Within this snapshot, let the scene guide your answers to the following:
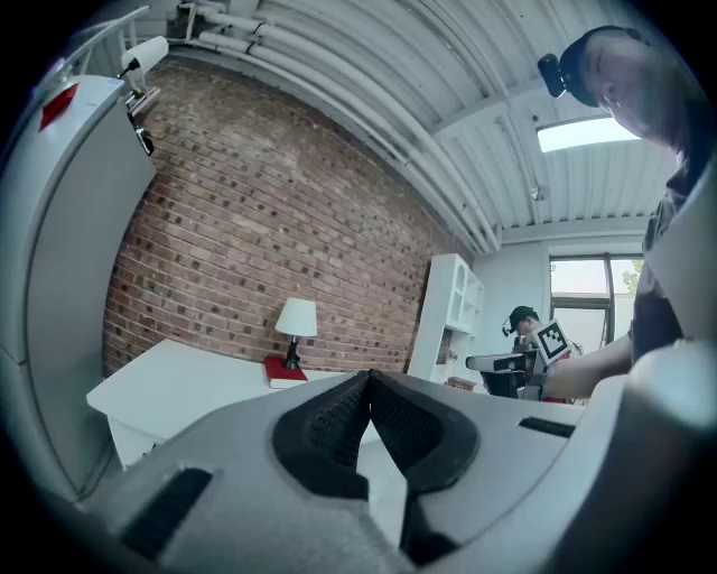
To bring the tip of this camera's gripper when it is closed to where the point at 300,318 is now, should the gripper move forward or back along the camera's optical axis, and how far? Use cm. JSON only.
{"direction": "forward", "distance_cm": 65.9}

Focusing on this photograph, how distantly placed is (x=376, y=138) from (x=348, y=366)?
1.739 m

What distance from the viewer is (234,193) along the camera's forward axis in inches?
27.94

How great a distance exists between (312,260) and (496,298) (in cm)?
228.9

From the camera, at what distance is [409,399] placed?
7.1 centimetres

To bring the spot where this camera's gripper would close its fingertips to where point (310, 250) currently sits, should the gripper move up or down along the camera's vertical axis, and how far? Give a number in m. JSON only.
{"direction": "up", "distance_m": 0.279}

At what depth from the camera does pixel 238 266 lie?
75.2 centimetres

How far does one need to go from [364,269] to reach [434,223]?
3.638 ft

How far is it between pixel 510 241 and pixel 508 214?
1.287 ft

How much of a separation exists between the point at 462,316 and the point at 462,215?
3.597ft

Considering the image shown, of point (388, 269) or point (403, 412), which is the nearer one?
point (403, 412)

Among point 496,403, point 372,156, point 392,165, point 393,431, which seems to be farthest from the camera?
point 392,165

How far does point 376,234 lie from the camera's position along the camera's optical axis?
1.265m

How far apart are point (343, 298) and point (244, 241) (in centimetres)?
67.5

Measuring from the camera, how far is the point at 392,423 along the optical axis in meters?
0.079

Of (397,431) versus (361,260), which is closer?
(397,431)

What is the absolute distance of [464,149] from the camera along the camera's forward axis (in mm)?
1212

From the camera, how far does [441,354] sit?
168.8cm

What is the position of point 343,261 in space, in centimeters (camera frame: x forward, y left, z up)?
(110.6, 12.5, 17.4)

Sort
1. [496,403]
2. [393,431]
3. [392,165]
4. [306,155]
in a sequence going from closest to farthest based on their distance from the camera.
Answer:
[496,403], [393,431], [306,155], [392,165]

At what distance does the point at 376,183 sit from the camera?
1.264m

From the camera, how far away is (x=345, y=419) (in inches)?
3.07

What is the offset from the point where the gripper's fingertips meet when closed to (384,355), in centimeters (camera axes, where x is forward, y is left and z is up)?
(122.3, -17.7, -50.5)

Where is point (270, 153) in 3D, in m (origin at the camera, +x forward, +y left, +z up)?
(0.791, 0.555, 0.819)

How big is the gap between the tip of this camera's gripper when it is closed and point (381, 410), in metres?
0.030

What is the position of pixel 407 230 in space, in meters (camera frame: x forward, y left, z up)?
(1.471, -0.409, 0.526)

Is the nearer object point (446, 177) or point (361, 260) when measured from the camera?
point (361, 260)
